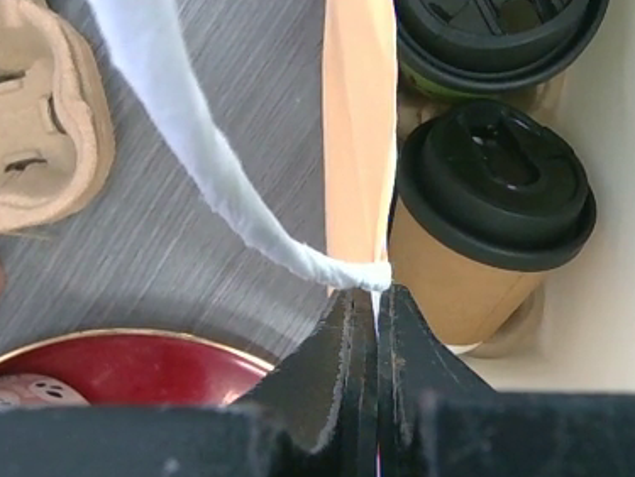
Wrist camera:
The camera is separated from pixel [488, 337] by 32.5 cm.
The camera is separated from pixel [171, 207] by 37.9 cm.
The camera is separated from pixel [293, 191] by 37.6 cm.
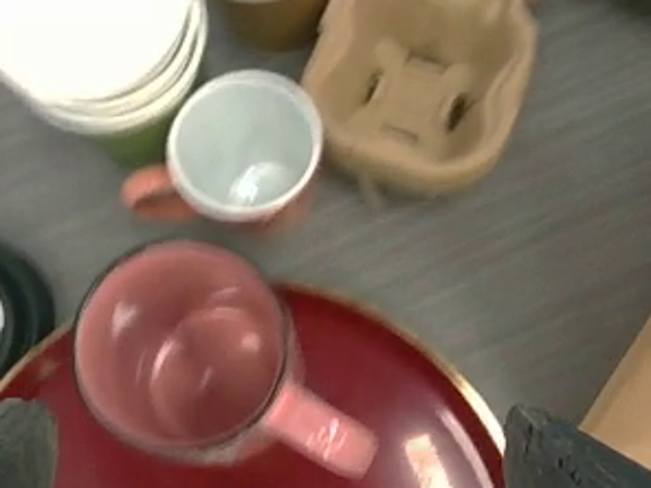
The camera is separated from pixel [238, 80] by 40.0 cm.
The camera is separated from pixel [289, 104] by 40.6 cm.
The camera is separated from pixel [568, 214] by 46.7 cm.
